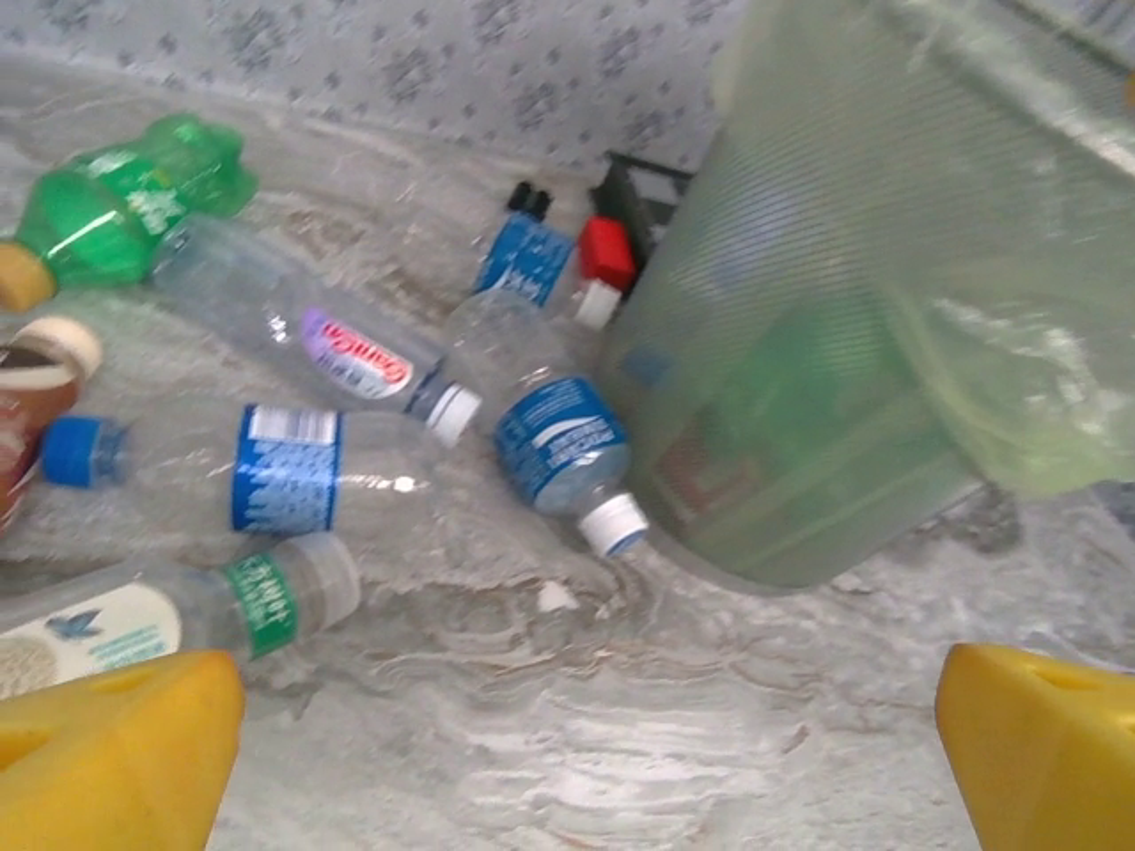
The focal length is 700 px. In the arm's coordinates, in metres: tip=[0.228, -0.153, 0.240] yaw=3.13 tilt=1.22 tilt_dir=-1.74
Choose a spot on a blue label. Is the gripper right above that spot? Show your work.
Blue label: pixel (289, 451)
Going straight down, the gripper lands: below the picture
Offset right in the picture ≈ -0.064 m
Offset up in the picture ≈ 0.152 m
Picture right, in the arm's axes = (cos(yaw), sin(yaw)) = (cos(3.13), sin(3.13)) = (-1.000, 0.012)
Picture up, in the arm's axes = (-sin(yaw), cos(yaw)) = (-0.012, -1.000)
Move = offset right × picture right + offset up × picture up = -0.064 × (-1.000, 0.012) + 0.152 × (-0.012, -1.000) = (0.062, -0.153) m
Goal = tip + move = (0.228, -0.153) + (0.062, -0.153) = (0.290, -0.306) m
Distance to move = √(0.062² + (-0.153)²) = 0.165 m
Lined up (within 0.02 m)? 0.165 ≥ 0.02, so no
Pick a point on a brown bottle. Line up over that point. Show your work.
Brown bottle: pixel (54, 355)
Going straight down, the gripper lands: below the picture
Offset right in the picture ≈ -0.173 m
Offset up in the picture ≈ 0.189 m
Picture right, in the arm's axes = (cos(yaw), sin(yaw)) = (cos(3.13), sin(3.13)) = (-1.000, 0.012)
Picture up, in the arm's axes = (-sin(yaw), cos(yaw)) = (-0.012, -1.000)
Move = offset right × picture right + offset up × picture up = -0.173 × (-1.000, 0.012) + 0.189 × (-0.012, -1.000) = (0.171, -0.191) m
Goal = tip + move = (0.228, -0.153) + (0.171, -0.191) = (0.399, -0.344) m
Distance to move = √(0.171² + (-0.191)²) = 0.256 m
Lined up before moving (within 0.02 m)? 0.256 ≥ 0.02, so no
